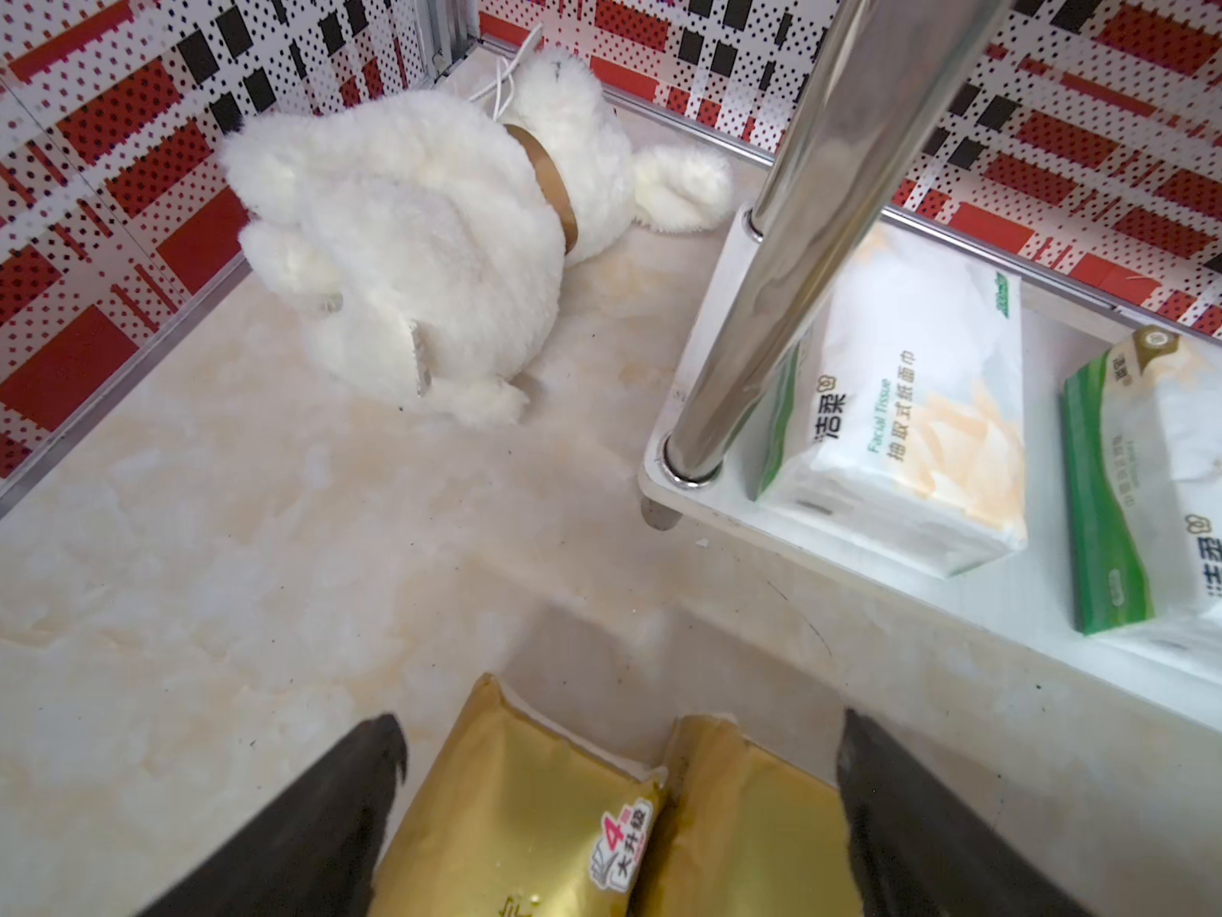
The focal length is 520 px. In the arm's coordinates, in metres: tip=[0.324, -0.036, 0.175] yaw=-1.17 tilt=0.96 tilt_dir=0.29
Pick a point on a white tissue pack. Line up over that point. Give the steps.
White tissue pack: at (897, 466)
Where the gripper would land: (572, 743)
Offset right in the picture ≈ 0.111 m
Offset up in the picture ≈ 0.082 m
Picture right, in the arm's axes = (cos(yaw), sin(yaw)) = (cos(-1.17), sin(-1.17)) = (0.390, -0.921)
Picture up, in the arm's axes = (-sin(yaw), cos(yaw)) = (0.921, 0.390)
Move = offset right * picture right + offset up * picture up = 0.111 * (0.390, -0.921) + 0.082 * (0.921, 0.390) = (0.119, -0.070) m
New position = tip + move = (0.324, -0.036) + (0.119, -0.070) = (0.443, -0.106) m
Length of the move = sqrt(0.119^2 + (-0.070)^2) = 0.138 m
Already lined up (within 0.02 m)? 0.138 >= 0.02, so no
